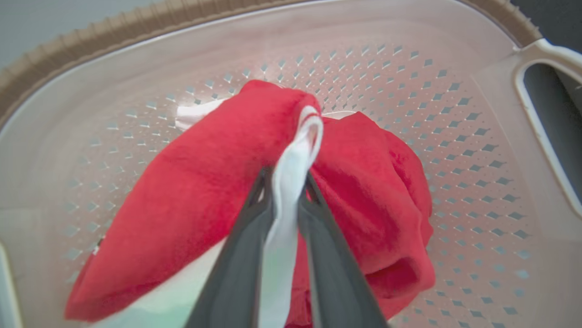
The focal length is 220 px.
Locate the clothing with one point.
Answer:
(291, 182)

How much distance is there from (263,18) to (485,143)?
0.16 meters

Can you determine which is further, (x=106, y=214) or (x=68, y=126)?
(x=106, y=214)

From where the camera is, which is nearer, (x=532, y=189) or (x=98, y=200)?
(x=532, y=189)

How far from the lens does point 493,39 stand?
116mm

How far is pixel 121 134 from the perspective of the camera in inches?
5.50

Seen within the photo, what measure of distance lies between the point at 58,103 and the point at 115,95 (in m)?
0.02

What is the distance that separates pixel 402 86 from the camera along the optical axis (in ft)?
0.55

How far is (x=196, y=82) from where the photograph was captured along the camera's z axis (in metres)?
0.13

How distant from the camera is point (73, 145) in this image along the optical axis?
119mm

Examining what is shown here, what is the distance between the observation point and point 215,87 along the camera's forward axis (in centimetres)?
14.2

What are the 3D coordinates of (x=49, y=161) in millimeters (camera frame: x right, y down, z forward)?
(-129, -1, 112)

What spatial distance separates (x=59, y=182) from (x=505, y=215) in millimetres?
275

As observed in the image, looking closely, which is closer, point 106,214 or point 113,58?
point 113,58

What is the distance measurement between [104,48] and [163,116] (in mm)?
57

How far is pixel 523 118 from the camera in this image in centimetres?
12.0

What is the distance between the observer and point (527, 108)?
11.7cm

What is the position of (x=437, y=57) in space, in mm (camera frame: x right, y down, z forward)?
(95, -69, 139)
